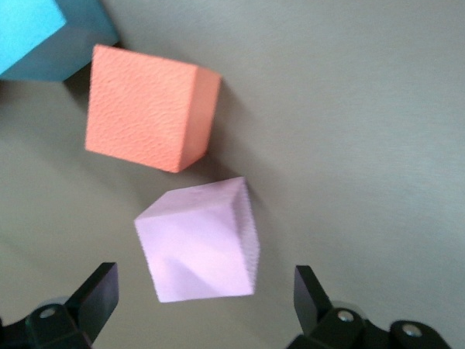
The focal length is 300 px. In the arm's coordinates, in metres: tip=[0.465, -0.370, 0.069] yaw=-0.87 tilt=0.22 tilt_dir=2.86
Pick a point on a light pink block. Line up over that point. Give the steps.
Light pink block: at (201, 249)
Where the gripper would land: (212, 266)
Offset right in the picture ≈ -0.007 m
Offset up in the picture ≈ 0.011 m
Picture right, in the arm's axes = (cos(yaw), sin(yaw)) = (cos(-0.87), sin(-0.87)) = (0.645, -0.764)
Picture up, in the arm's axes = (-sin(yaw), cos(yaw)) = (0.764, 0.645)
Move = offset right × picture right + offset up × picture up = -0.007 × (0.645, -0.764) + 0.011 × (0.764, 0.645) = (0.004, 0.012) m
Target = tip + move = (0.465, -0.370) + (0.004, 0.012) = (0.469, -0.358) m
Length of the move = √(0.004² + 0.012²) = 0.013 m
Lined up before moving (within 0.02 m)? 0.013 < 0.02, so yes
